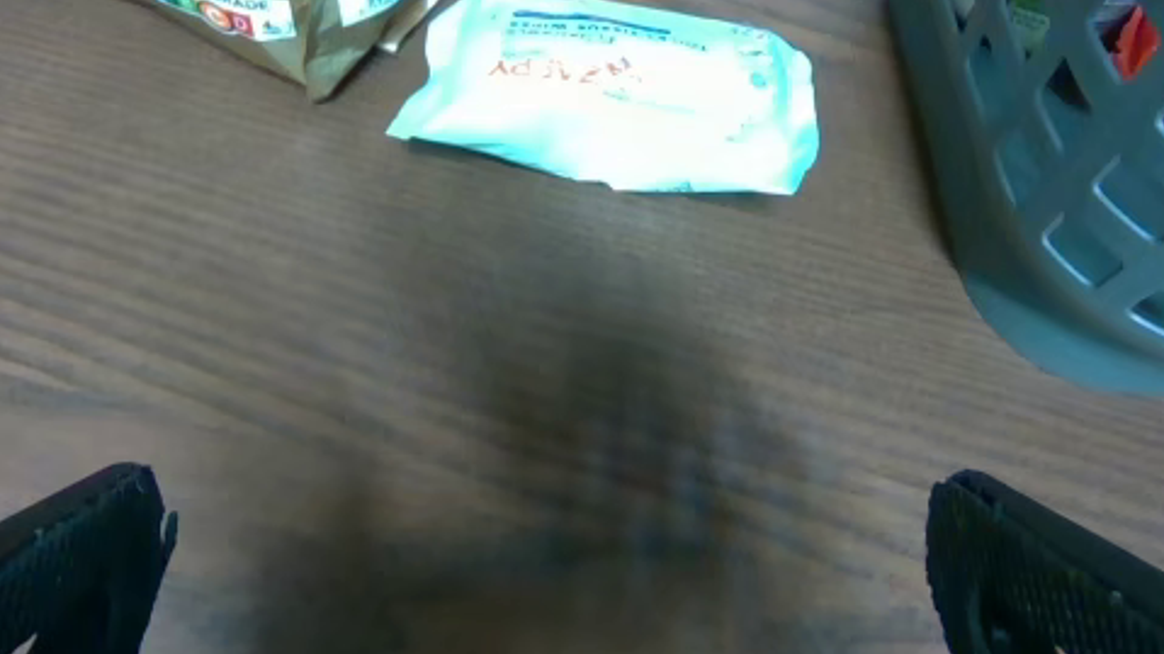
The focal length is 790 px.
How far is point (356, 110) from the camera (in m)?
0.257
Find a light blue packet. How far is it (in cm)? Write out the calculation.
Position in the image: (640, 98)
Edge pixels: (429, 48), (817, 139)
Apparent span = sqrt((817 - 429)^2 + (139 - 48)^2) = 399 px
Real span ≈ 12.6 cm
Distance = focal length * real span / apparent span = 790 * 12.6 / 399 = 24.9 cm
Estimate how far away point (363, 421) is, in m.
0.200
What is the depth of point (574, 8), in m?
0.250
